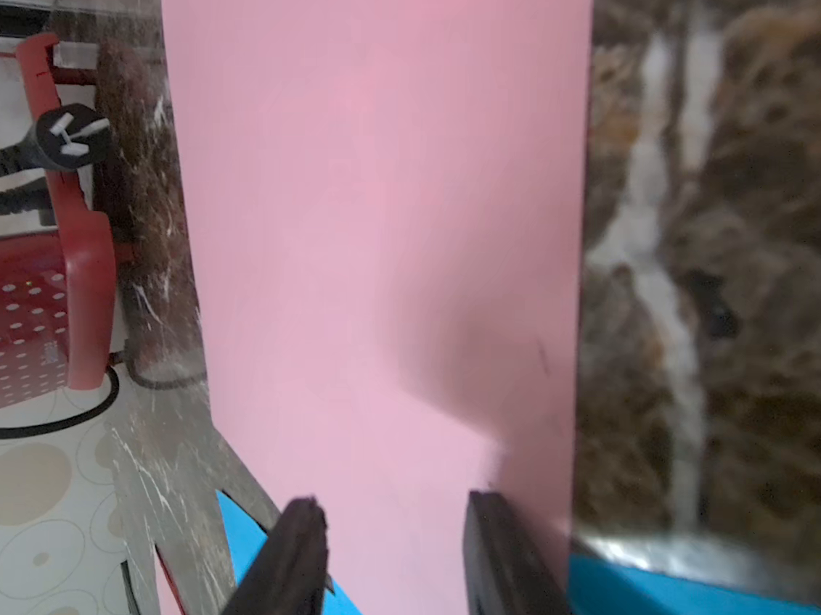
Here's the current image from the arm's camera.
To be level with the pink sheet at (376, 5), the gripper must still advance 0.047 m.
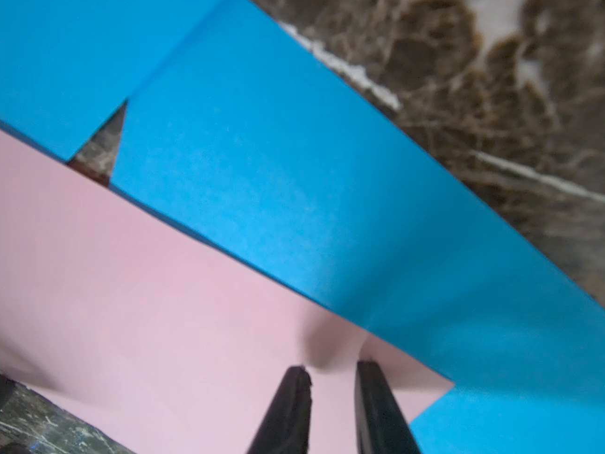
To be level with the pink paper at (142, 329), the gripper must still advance 0.017 m.
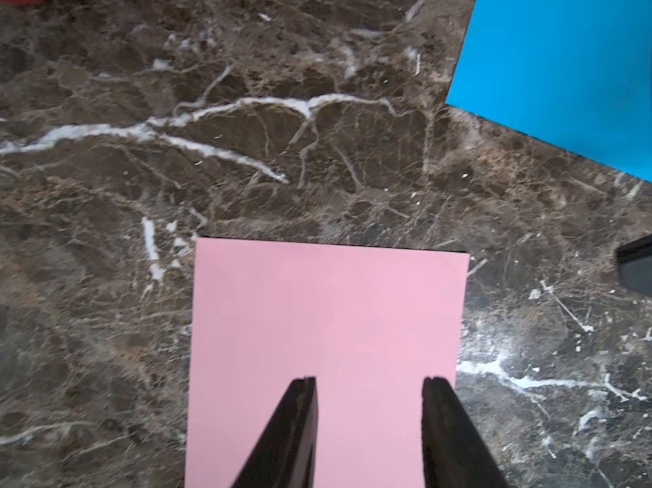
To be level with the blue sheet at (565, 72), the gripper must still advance 0.209 m.
